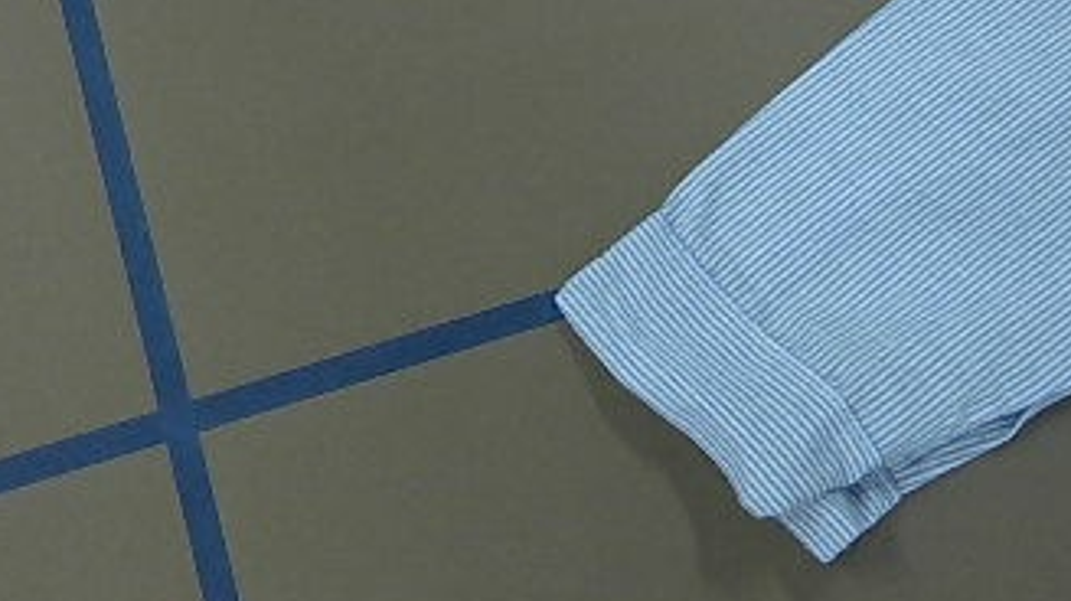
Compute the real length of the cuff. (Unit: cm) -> It's about 11cm long.
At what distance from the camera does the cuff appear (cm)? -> Looks like 47cm.
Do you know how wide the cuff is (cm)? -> 4cm wide.
